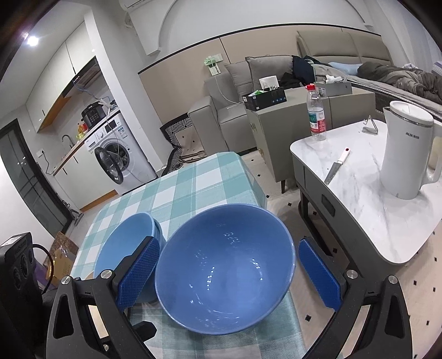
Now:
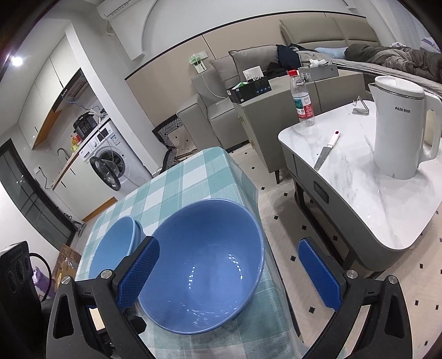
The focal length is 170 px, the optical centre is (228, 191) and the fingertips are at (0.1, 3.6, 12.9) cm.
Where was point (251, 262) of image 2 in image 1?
[276, 267]
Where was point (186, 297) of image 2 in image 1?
[204, 297]
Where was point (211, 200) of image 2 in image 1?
[235, 205]
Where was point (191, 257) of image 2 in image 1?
[210, 259]
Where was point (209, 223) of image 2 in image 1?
[232, 227]
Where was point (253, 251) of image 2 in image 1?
[279, 255]
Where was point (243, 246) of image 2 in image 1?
[268, 252]
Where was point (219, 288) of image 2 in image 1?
[239, 291]
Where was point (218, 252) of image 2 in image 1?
[238, 255]
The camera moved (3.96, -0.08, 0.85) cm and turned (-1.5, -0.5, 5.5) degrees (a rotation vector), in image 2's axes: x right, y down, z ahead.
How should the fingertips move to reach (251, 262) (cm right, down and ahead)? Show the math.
Match in image 1: (276, 267)
Lens distortion: too large to triangulate
Depth by eye ≈ 18.1 cm
Right of the camera ≈ 2.6 cm
Down from the camera ≈ 8.2 cm
From the fingertips = (right, down, depth) - fingertips = (2.6, 8.2, 18.1) - (0.1, 3.6, 12.9) = (2.5, 4.6, 5.2) cm
Between the fingers? no
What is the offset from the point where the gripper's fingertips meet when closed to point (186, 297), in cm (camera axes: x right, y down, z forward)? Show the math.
Match in image 1: (204, 297)
Lens distortion: too large to triangulate
Depth by eye ≈ 18.6 cm
Right of the camera ≈ -5.6 cm
Down from the camera ≈ 14.0 cm
From the fingertips = (right, down, depth) - fingertips = (-5.6, 14.0, 18.6) - (0.1, 3.6, 12.9) = (-5.7, 10.4, 5.7) cm
Between the fingers? no
